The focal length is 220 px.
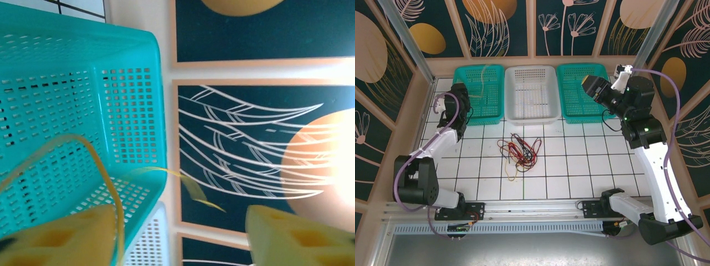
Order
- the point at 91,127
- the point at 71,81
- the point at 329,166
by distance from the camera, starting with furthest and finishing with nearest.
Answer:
1. the point at 329,166
2. the point at 91,127
3. the point at 71,81

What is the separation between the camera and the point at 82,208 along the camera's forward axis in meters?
0.311

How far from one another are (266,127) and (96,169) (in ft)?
0.995

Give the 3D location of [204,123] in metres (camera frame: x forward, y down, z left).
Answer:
(0.421, -0.021, -0.053)

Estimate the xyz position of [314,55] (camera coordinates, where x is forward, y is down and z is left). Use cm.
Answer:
(33.5, -12.2, -21.4)

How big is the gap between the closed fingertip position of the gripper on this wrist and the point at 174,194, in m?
0.407

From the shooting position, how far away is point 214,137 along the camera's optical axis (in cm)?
42.3

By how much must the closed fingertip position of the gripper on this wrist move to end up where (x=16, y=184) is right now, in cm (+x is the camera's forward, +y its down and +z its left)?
(14.4, 2.1, 17.7)

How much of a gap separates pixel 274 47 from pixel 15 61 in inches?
13.82

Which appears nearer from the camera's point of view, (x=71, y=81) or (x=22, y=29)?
(x=22, y=29)

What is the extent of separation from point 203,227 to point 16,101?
0.424m

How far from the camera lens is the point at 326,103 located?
1.145 feet

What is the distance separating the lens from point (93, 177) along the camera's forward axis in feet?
1.180

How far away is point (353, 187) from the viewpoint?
37.3cm

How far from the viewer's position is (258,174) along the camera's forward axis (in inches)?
16.44

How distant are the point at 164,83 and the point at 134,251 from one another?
0.348 metres

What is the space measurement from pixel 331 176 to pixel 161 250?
1.135ft

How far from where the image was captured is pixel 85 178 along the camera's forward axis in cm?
34.2

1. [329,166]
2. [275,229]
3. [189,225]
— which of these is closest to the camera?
[275,229]

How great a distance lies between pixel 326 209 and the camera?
15.66 inches

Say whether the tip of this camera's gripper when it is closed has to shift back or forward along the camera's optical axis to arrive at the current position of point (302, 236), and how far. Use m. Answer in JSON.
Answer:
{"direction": "back", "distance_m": 0.022}

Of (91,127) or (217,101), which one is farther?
(217,101)

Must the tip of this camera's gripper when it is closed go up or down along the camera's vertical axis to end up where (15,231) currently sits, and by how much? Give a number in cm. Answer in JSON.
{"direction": "down", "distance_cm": 7.3}

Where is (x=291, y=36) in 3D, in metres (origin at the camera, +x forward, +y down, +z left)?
(0.338, -0.151, -0.179)

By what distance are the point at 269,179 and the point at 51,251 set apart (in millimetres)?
416

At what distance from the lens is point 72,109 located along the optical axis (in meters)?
0.310
